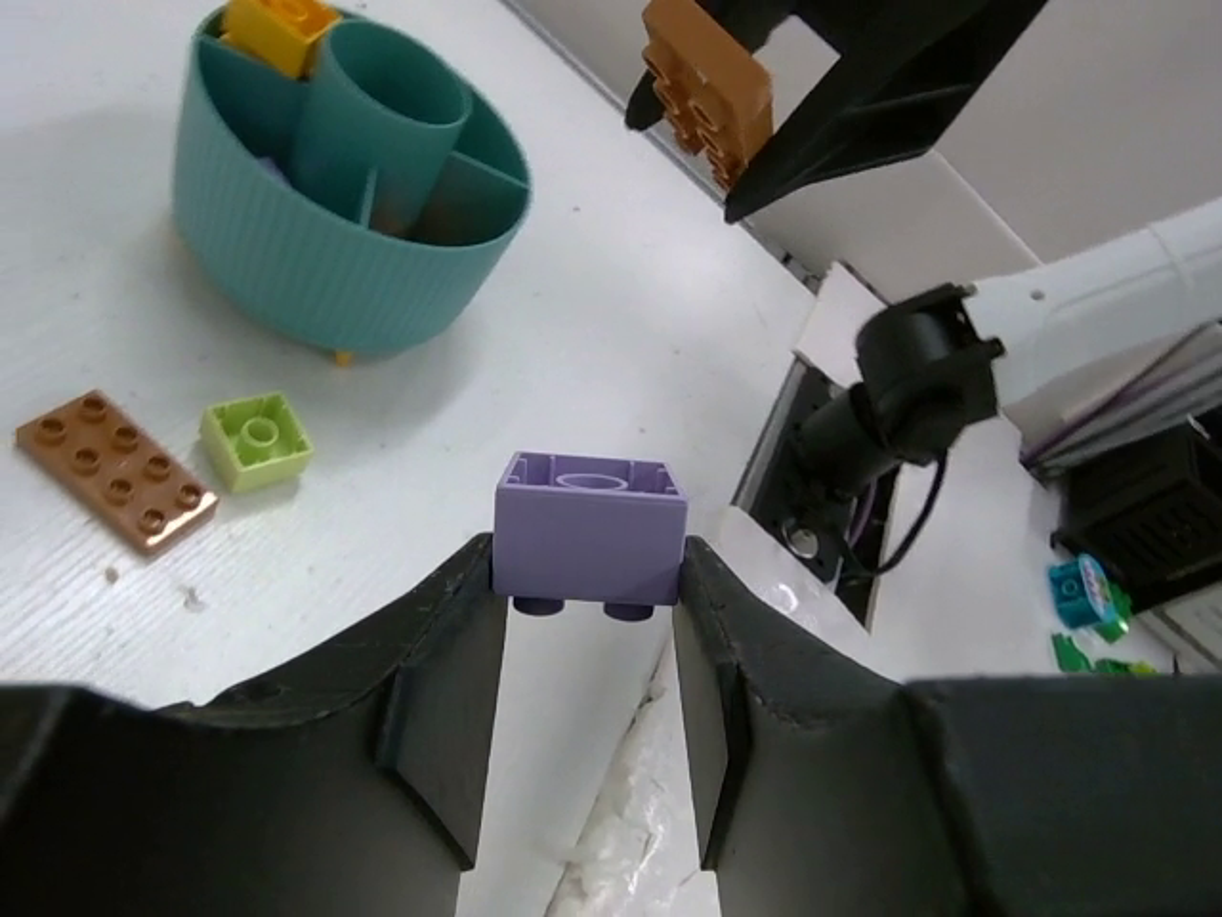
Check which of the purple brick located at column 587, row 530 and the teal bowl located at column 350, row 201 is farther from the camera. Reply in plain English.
Farther: the teal bowl

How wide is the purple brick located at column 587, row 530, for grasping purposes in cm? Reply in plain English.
Approximately 3.2cm.

